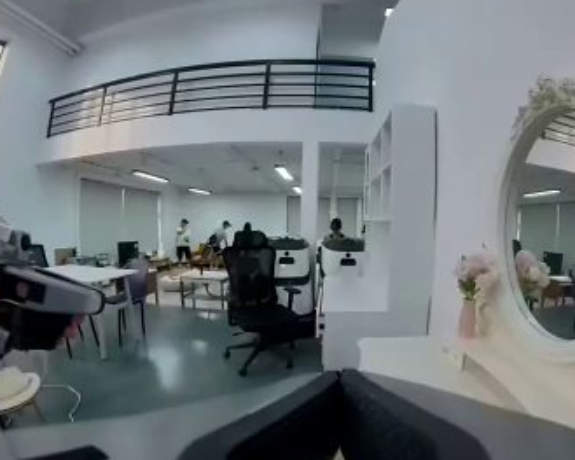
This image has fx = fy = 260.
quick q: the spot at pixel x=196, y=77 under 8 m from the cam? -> Yes.
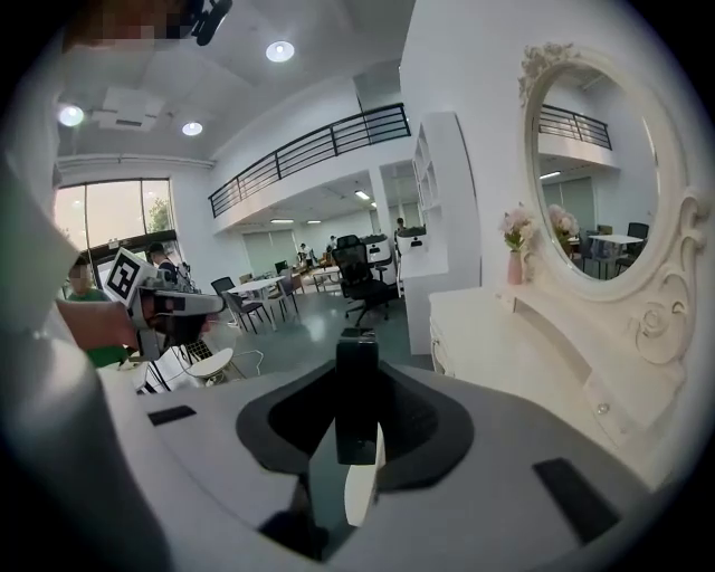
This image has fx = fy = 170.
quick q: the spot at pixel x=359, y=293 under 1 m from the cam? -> No.
